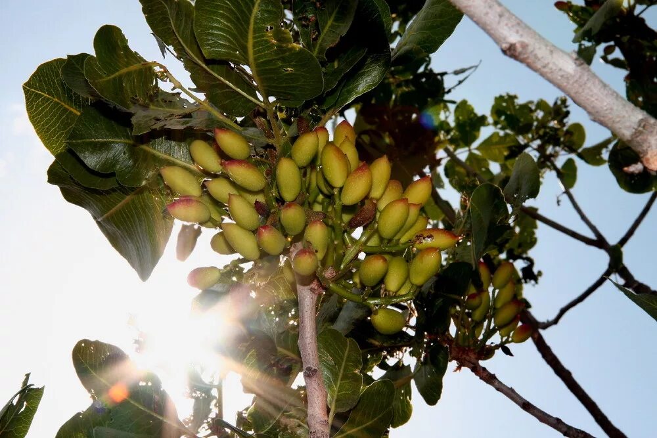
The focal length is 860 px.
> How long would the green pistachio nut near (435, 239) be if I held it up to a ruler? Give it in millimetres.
23 millimetres.
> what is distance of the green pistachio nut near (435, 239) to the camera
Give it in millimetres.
414 millimetres.
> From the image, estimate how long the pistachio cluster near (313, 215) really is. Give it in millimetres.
138 millimetres.
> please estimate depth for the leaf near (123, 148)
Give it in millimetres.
425 millimetres.
